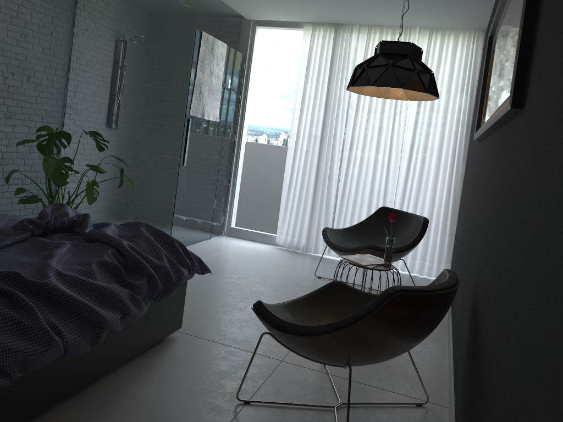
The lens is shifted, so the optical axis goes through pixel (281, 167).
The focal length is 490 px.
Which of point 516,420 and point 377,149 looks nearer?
point 516,420

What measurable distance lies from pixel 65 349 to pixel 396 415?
145cm

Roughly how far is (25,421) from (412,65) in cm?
263

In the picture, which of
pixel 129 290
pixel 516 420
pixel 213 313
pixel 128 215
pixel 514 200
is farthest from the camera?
pixel 128 215

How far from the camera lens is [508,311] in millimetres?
1128

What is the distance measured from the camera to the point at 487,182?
2140 mm

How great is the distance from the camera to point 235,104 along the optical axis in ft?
18.0

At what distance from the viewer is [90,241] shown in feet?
7.90

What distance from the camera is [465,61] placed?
475 cm

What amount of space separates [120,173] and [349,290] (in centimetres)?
263

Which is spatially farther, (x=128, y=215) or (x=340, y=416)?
(x=128, y=215)

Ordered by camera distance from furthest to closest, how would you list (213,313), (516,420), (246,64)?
(246,64) → (213,313) → (516,420)

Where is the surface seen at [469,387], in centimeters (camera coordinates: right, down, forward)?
(66, 77, 170)

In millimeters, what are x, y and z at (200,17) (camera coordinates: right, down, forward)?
(-970, -1812, 5848)

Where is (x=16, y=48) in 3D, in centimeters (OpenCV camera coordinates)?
(-236, -106, 432)

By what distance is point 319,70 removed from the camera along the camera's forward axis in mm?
5213

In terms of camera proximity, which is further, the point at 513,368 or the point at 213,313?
the point at 213,313

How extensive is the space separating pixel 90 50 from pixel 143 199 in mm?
1586

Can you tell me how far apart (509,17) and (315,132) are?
10.4 feet

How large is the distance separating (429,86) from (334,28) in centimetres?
248

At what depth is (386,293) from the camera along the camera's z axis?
68.8 inches

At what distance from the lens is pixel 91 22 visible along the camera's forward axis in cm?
483

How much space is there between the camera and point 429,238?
192 inches
